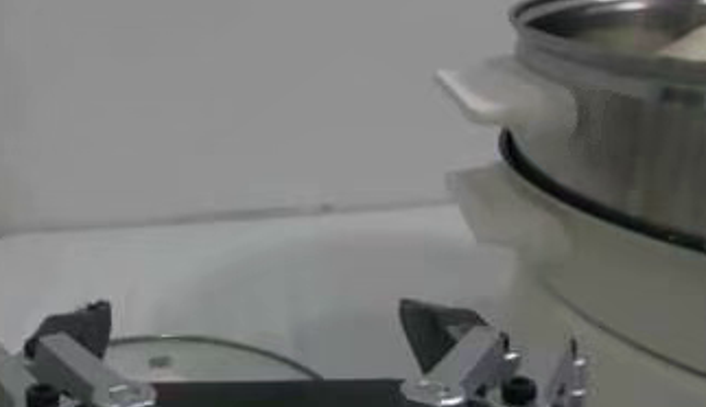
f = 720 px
The point at (606, 377) — depth (cm)?

34.9 cm

The point at (195, 99) — depth (cm)?

64.7 cm

The point at (656, 318) — depth (cm)?

32.1 cm

The point at (296, 338) — depth (cm)?

50.6 cm

The point at (495, 235) — depth (cm)?

35.5 cm

